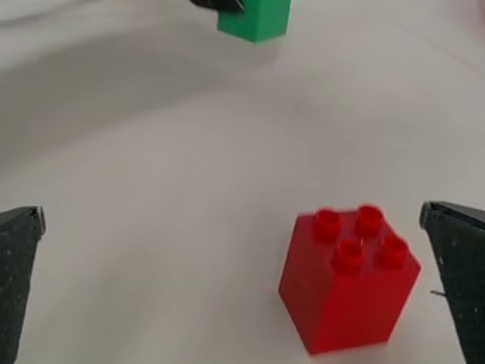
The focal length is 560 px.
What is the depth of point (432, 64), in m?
0.418
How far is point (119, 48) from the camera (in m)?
0.373
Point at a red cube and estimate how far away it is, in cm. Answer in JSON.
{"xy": [344, 278], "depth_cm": 17.1}
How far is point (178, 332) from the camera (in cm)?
19.0
